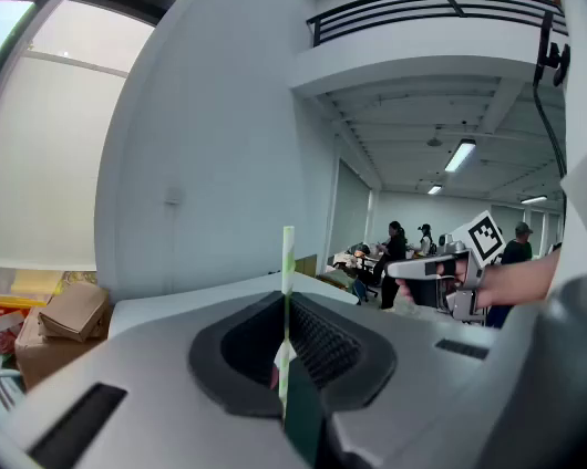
Please report the distance between the lens and the spot at pixel (389, 108). (Unit: m) Leave out the unit.
=> 1.51
For the log: distance between the spot at pixel (371, 144) and the spot at pixel (278, 173) (m)? Leave out the unit.
=> 2.31
Guess how far the spot at pixel (278, 173) is from the lens. (Unit: m) Leave out the unit.
=> 1.26
Let me know the depth of the spot at pixel (387, 190). (Unit: m) Leave out the unit.
=> 4.73
I need to know which is nearer the camera, the spot at pixel (422, 198) or the spot at pixel (268, 223).
=> spot at pixel (268, 223)
How far from the spot at pixel (389, 108) is the spot at pixel (387, 190) (m)? Leave out the unit.
=> 3.68
